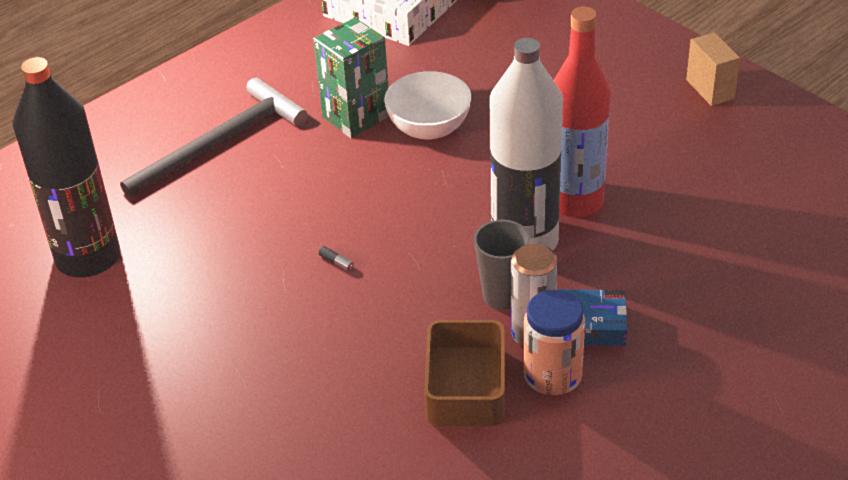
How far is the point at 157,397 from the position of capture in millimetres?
1735

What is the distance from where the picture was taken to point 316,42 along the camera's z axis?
201.0 cm

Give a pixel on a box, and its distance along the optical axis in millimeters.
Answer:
[713, 68], 2051 millimeters

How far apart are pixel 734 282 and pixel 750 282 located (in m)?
0.020

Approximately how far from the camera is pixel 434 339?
1755mm

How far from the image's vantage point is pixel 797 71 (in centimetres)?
343.2

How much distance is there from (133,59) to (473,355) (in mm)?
2060

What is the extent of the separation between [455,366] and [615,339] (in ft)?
0.646

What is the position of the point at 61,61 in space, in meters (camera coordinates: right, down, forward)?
(-0.897, -0.442, 3.581)

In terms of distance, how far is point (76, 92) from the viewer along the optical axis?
3.487 m

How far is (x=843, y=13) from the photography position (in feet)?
11.789

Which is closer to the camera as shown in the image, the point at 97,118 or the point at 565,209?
the point at 565,209

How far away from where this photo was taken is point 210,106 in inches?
84.20

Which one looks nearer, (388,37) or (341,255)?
(341,255)

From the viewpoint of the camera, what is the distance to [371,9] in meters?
2.224

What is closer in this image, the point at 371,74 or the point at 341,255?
the point at 341,255

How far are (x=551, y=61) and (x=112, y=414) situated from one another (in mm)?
872

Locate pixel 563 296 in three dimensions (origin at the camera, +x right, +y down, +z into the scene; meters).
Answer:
(0.161, 0.065, 1.667)
